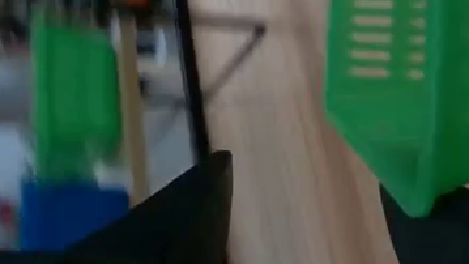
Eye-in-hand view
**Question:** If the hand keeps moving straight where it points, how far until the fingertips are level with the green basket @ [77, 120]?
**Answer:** About 21.0 centimeters

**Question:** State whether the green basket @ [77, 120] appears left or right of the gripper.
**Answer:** Left

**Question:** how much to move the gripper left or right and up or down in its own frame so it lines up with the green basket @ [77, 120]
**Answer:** Left by 16.7 centimeters, then down by 7.3 centimeters

